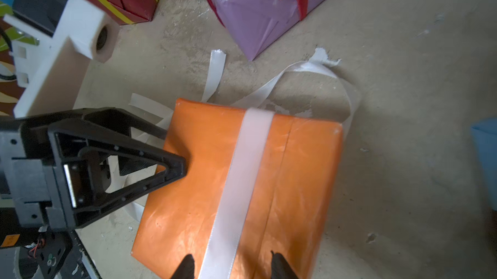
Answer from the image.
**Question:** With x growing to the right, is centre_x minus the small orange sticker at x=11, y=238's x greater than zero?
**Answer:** Yes.

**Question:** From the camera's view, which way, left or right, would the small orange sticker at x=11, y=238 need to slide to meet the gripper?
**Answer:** Right.

